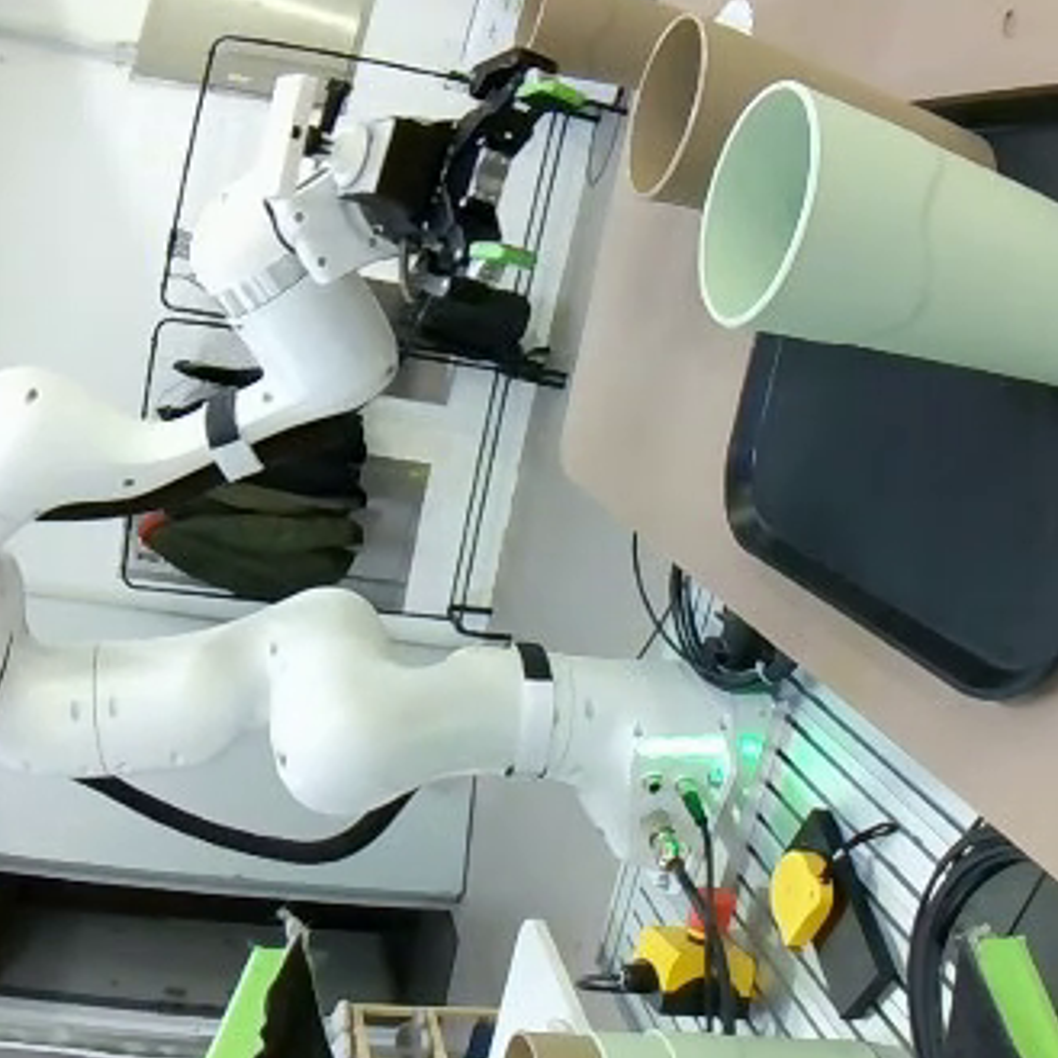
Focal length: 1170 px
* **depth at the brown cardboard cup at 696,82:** 50.0 centimetres.
